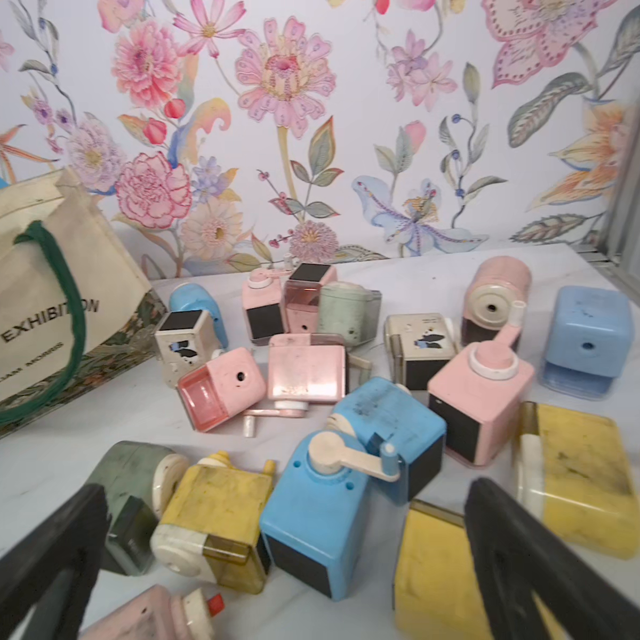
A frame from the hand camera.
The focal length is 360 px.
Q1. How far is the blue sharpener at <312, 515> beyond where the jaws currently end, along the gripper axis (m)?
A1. 0.088 meters

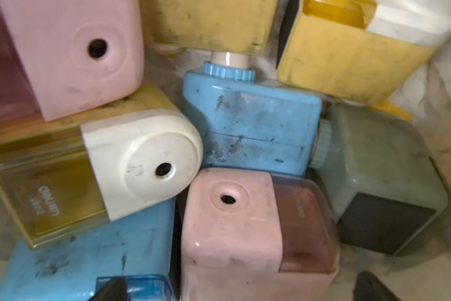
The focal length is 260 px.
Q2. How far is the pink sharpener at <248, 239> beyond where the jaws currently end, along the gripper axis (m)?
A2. 0.040 meters

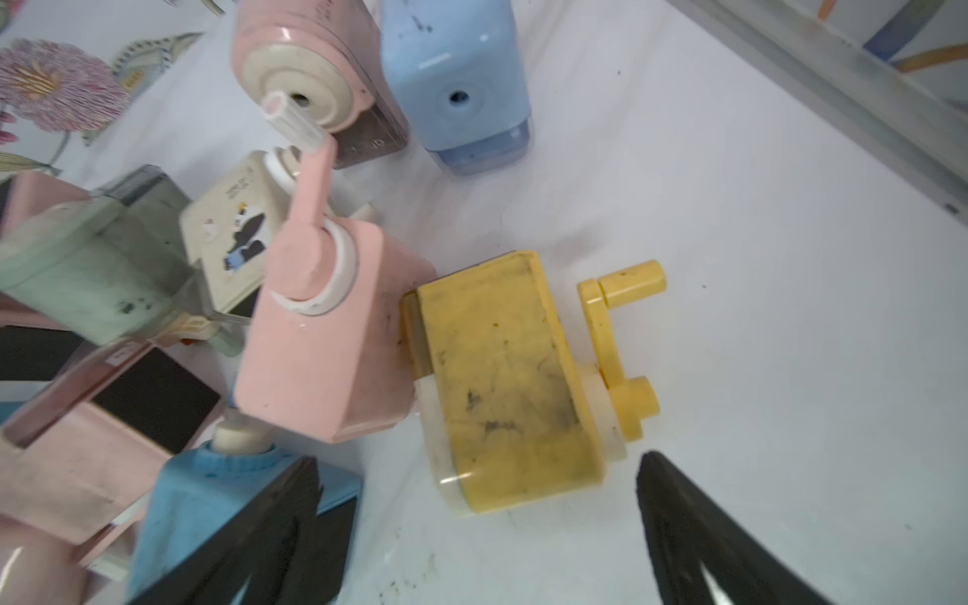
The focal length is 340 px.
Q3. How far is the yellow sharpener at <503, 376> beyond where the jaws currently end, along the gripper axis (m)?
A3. 0.029 meters

